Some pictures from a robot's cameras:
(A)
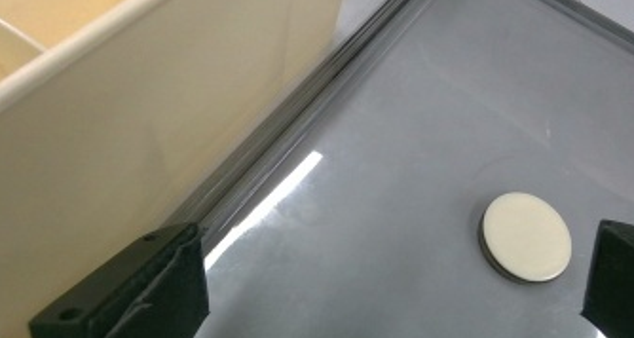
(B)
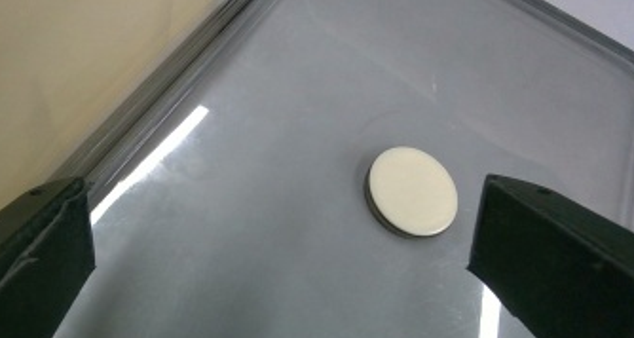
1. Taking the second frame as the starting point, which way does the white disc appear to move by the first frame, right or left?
Right
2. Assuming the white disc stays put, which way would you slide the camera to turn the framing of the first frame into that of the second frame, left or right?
Right
